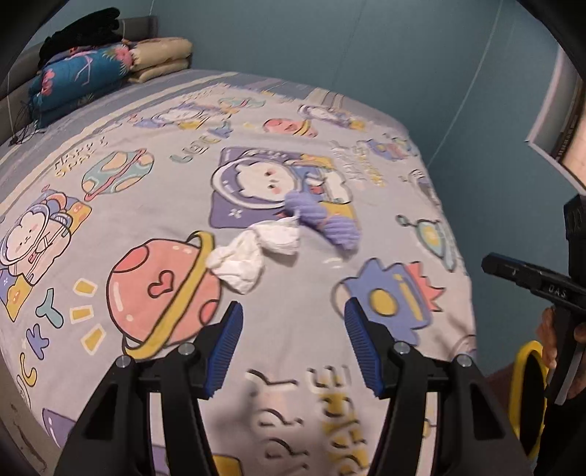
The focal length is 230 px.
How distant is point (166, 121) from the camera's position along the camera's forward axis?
506 millimetres

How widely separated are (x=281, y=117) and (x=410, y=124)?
1.157m

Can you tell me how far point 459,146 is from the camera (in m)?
1.011

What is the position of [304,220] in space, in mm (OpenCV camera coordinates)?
(16, -43, 334)

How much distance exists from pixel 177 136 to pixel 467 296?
2.434 ft

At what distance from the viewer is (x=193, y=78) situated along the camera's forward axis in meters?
0.972

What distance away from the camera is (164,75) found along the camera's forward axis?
3.342ft

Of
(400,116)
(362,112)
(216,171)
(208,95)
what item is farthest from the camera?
(400,116)

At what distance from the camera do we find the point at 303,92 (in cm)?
105.6

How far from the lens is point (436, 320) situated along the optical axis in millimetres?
286

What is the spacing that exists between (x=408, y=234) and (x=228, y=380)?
1.283 ft

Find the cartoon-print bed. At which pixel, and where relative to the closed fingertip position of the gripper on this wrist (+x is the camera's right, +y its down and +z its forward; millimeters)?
[110, 154], offset (-438, -262, 239)

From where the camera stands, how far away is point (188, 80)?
2.998 ft

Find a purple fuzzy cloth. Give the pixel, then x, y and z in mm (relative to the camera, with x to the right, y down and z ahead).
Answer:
(322, 220), at (42, -41, 319)

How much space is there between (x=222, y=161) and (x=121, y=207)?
221mm

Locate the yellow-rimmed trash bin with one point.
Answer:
[527, 395]

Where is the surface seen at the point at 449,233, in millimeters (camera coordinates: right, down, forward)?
(394, -40, 470)

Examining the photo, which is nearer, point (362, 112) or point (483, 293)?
point (483, 293)

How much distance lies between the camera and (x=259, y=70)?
1.263 metres

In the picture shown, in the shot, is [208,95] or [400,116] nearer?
[208,95]
